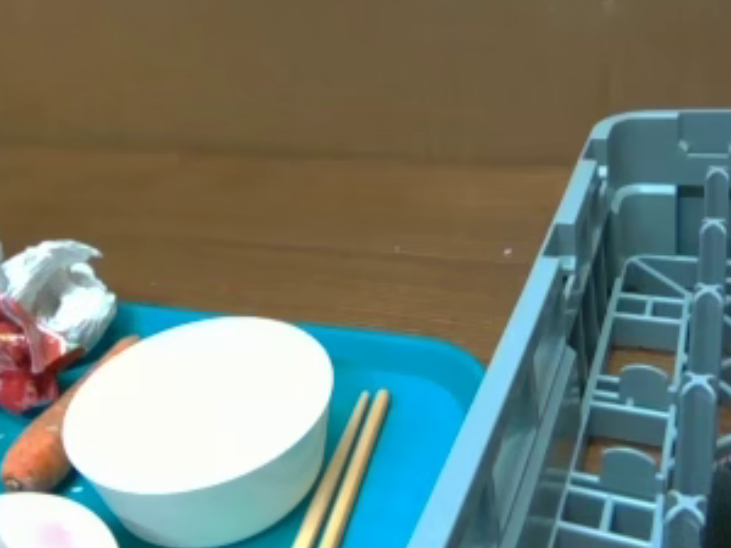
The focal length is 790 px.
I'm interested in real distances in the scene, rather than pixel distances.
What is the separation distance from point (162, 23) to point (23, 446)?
483 mm

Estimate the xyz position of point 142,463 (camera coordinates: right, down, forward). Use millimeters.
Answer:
(-91, 77, 324)

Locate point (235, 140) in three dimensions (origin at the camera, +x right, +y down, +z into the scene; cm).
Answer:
(-12.8, -13.2, 76.1)

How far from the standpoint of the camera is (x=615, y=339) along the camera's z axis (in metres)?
0.420

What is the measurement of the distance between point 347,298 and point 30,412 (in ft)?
0.648

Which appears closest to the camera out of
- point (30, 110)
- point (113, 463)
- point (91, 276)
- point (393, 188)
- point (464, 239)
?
point (113, 463)

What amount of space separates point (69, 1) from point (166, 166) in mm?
199

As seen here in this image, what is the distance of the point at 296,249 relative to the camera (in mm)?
573

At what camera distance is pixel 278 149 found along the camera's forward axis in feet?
2.445

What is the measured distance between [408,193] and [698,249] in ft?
0.802

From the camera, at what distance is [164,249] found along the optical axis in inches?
23.70

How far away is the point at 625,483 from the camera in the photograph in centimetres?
32.9

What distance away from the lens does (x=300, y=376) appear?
1.175 feet

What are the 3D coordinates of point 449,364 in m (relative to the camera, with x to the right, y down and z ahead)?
(0.042, 0.045, 0.413)

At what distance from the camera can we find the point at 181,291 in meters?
0.541

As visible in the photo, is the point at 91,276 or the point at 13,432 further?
the point at 91,276

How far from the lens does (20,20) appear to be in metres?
0.804

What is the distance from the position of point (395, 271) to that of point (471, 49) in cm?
20.6

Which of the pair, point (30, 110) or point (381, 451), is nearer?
point (381, 451)

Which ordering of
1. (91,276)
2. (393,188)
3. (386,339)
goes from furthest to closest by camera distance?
(393,188), (91,276), (386,339)

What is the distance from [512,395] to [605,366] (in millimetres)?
164

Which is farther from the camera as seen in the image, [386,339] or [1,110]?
[1,110]

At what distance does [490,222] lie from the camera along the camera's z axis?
0.571 meters
